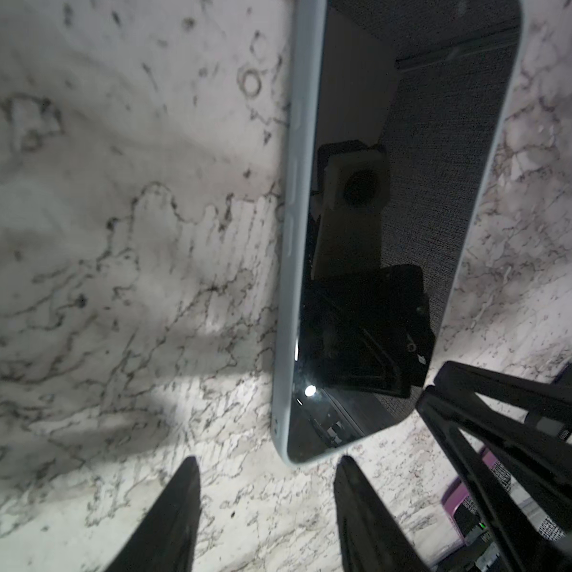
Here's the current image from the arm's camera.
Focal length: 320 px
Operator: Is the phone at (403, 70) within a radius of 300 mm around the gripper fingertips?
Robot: Yes.
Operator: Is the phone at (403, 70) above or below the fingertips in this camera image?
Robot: Above.
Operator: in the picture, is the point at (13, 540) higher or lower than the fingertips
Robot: Lower.
